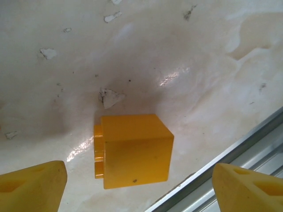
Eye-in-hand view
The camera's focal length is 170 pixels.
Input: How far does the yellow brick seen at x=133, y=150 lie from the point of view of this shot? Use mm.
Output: Its depth is about 92 millimetres.
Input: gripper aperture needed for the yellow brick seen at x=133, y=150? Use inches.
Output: Approximately 1.7 inches.
